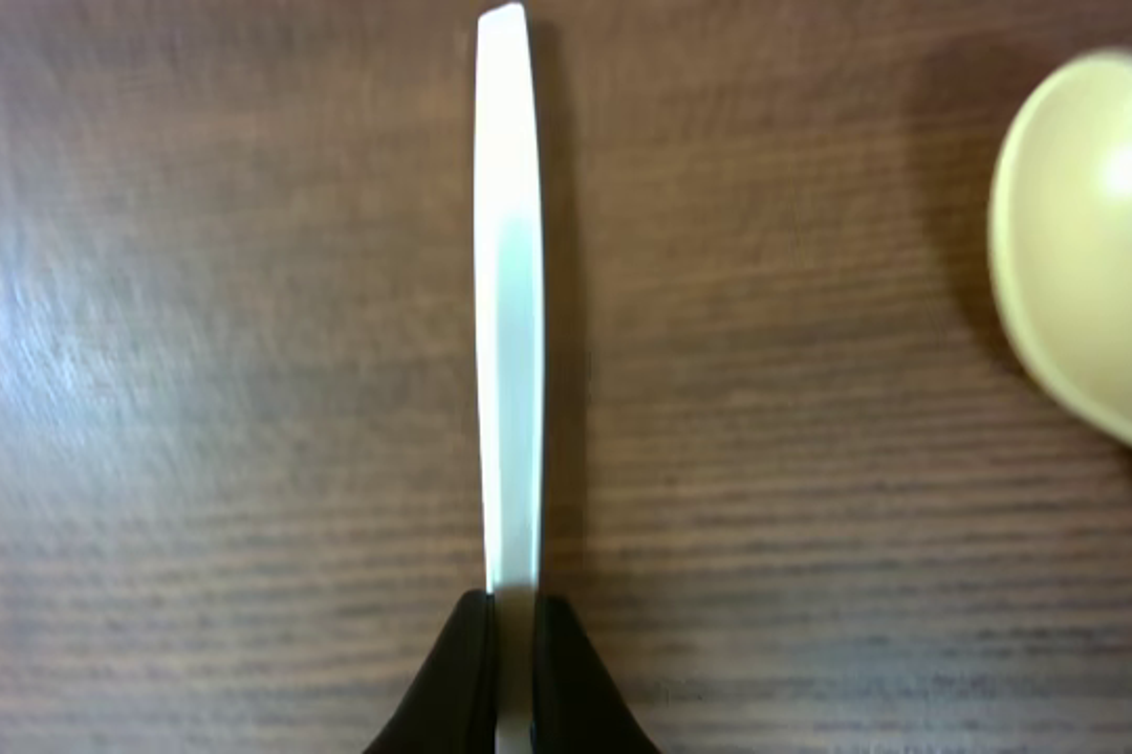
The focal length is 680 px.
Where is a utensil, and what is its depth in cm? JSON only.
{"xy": [1091, 195], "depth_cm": 8.6}
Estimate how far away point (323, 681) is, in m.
0.107
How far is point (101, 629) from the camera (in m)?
0.110
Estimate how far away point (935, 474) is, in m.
0.099
